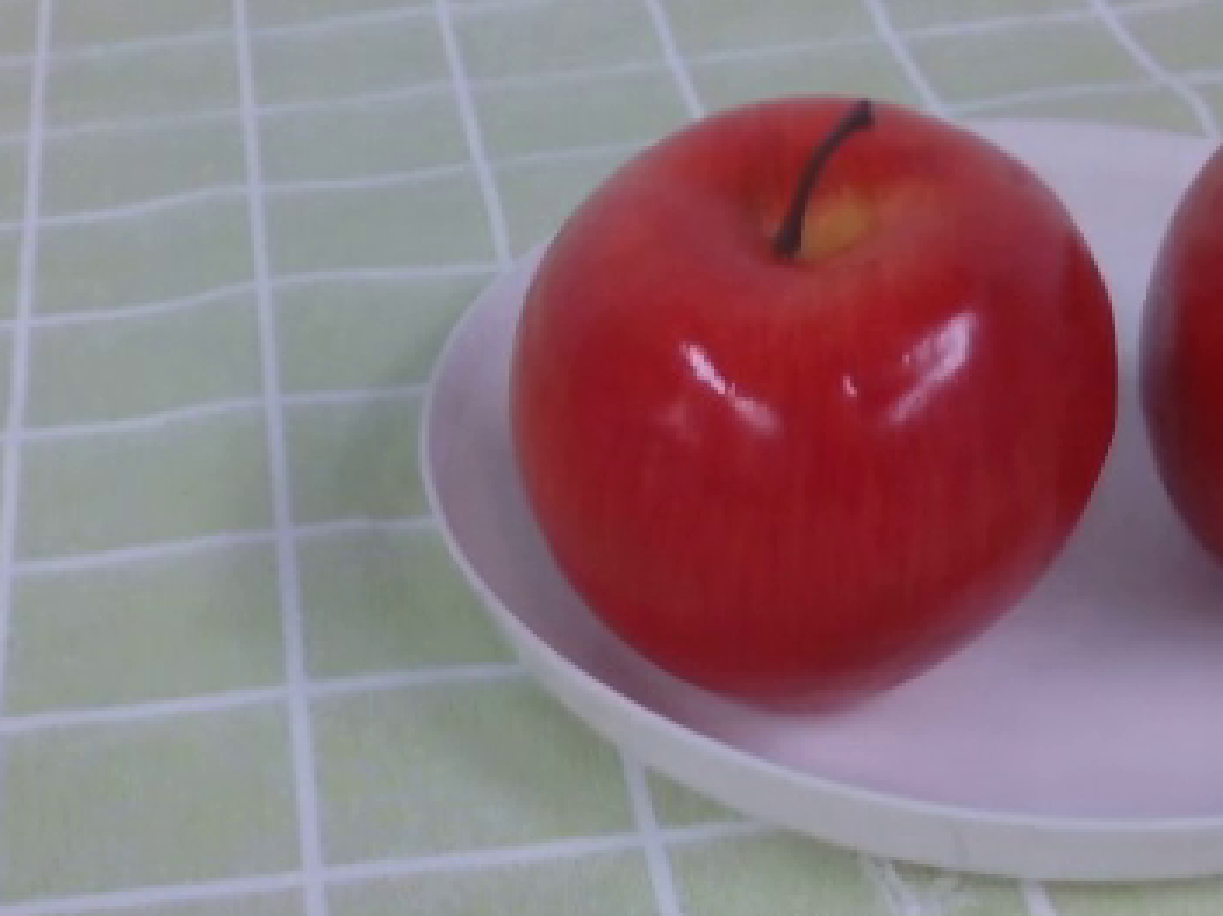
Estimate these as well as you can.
[request] Taking x to grow rightward, would the offset dx = x_centre - x_object for the white plate at (1151, 726) be positive or negative?
[reply] negative
[request] Suppose the robot wants the apple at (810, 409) to leave its view as fast as possible. Should it rotate the camera left or right?
[reply] left
